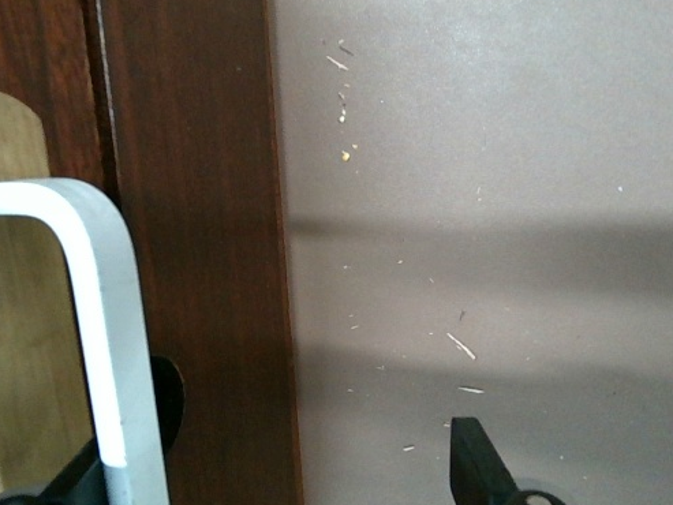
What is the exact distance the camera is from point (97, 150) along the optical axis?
0.150 m

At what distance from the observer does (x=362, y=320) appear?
26.4 cm

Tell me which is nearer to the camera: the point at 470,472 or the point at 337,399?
the point at 470,472

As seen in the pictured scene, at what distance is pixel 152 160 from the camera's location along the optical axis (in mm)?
169

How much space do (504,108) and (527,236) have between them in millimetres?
55

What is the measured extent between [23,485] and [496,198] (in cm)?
19.3

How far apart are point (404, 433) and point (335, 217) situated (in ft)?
0.376

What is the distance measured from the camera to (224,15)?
20.7 centimetres

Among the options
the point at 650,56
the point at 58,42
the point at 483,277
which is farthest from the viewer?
the point at 483,277

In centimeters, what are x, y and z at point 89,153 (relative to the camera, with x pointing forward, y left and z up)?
(14.8, 7.0, 2.8)

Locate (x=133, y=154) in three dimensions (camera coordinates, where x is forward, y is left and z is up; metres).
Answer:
(0.160, 0.063, 0.030)

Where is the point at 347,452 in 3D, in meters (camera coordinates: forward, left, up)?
(0.285, -0.006, -0.107)

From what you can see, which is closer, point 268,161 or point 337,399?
point 268,161

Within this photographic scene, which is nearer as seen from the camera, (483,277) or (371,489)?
(483,277)

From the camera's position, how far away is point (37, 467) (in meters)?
0.131

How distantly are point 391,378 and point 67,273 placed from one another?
0.171m

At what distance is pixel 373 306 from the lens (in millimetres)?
261

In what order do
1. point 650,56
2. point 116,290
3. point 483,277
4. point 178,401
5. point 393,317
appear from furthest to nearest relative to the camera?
1. point 393,317
2. point 483,277
3. point 650,56
4. point 178,401
5. point 116,290

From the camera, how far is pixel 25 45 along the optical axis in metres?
0.127

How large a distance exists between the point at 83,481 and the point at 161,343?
0.199 feet

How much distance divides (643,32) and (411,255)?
127mm

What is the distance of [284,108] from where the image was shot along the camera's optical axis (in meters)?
0.254

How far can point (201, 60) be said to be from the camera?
19.3 cm
